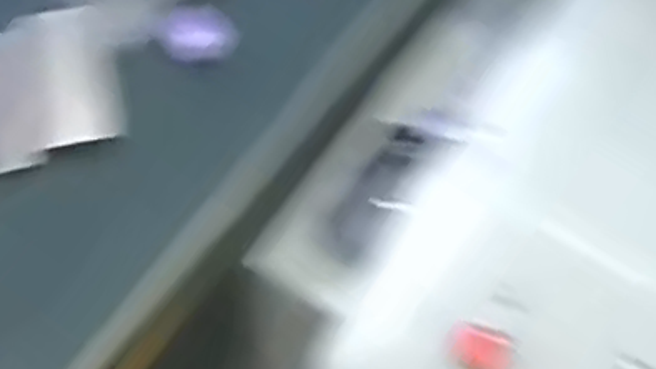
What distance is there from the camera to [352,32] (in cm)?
63.5

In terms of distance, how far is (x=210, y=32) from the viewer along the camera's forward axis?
1.995 feet

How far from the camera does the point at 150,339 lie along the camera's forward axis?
0.59m

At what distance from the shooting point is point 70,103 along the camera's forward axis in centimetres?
55.4

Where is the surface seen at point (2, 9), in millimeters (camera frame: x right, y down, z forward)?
(-233, -126, 636)

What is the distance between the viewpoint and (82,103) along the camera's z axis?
0.56 m

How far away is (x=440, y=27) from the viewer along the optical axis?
2.314 feet

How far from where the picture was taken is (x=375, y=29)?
0.65 meters

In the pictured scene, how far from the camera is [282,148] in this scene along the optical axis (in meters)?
0.58

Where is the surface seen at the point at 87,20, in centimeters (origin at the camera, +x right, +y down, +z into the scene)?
(-15.6, -10.6, 58.1)

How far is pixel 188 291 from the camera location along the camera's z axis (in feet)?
1.99
